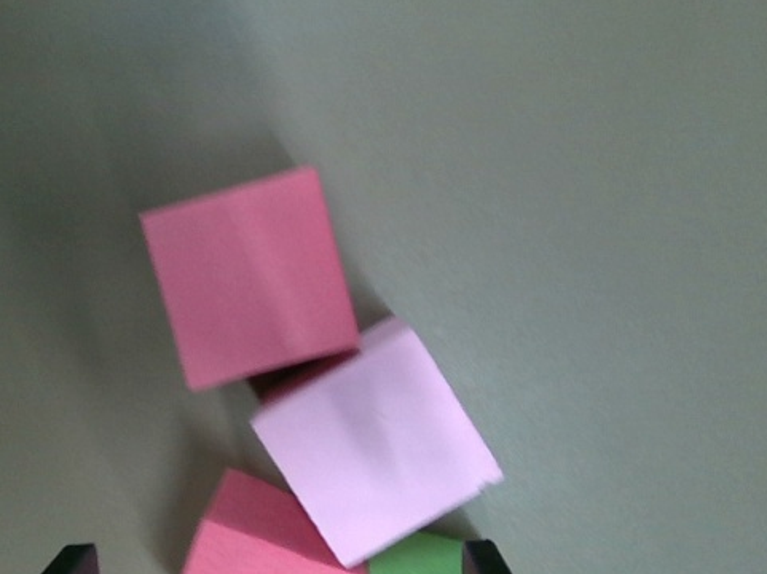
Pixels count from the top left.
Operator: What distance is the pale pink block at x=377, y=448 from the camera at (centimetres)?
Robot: 20.4 cm
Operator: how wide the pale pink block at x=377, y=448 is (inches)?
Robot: 2.4 in
